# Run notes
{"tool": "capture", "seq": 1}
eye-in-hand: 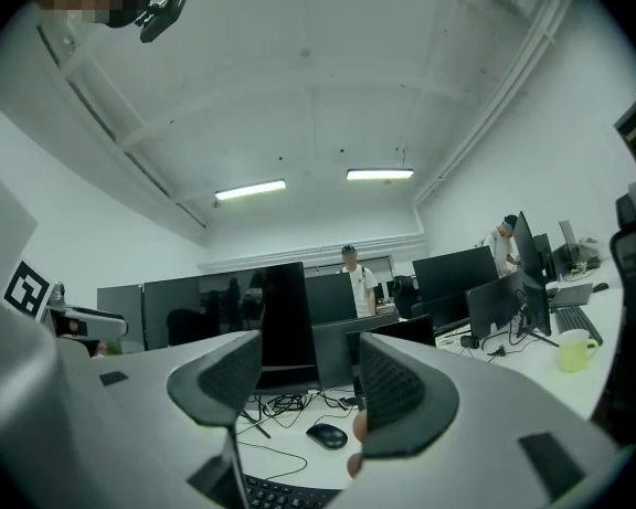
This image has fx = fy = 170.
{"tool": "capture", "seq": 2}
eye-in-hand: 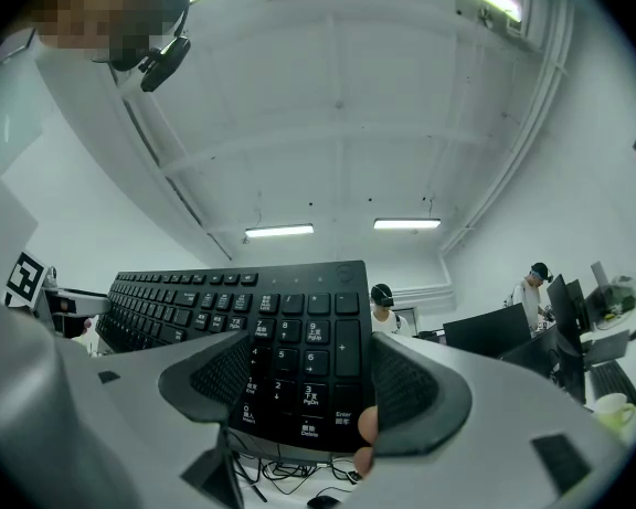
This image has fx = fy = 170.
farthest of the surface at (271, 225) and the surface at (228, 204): The surface at (271, 225)
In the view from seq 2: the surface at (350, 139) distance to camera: 201 cm
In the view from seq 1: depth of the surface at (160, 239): 224 cm
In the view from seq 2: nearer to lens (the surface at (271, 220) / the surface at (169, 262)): The surface at (169, 262)
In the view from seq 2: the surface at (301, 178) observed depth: 255 cm
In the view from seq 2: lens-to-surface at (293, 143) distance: 205 cm
